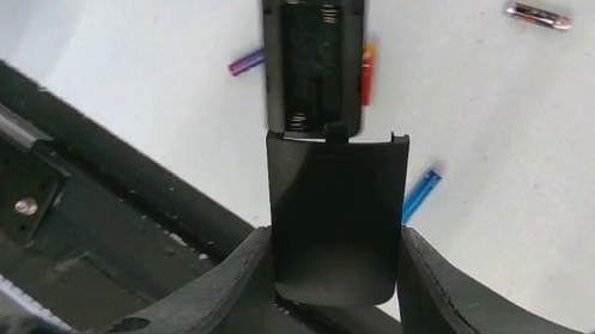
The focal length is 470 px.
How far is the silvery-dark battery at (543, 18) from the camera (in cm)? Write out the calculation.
Real span ≈ 4.5 cm
Endpoints: (505, 7), (572, 27)
Span in the image = sqrt((572 - 505)^2 + (27 - 7)^2) = 70 px
Depth = focal length * real span / span in the image = 470 * 4.5 / 70 = 30.2 cm
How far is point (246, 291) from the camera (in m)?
0.096
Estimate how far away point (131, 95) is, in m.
0.371
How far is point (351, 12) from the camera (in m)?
0.164
